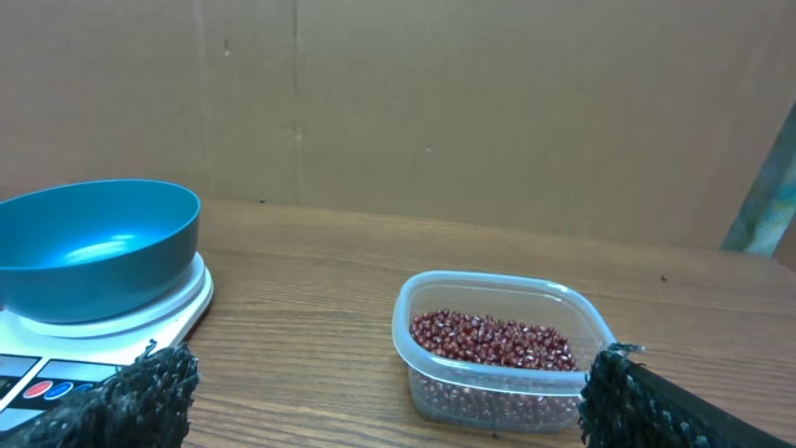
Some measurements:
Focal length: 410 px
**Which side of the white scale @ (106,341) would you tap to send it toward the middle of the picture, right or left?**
left

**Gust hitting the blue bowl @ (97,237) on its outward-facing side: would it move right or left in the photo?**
right

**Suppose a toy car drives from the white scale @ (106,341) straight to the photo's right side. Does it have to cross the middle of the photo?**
yes

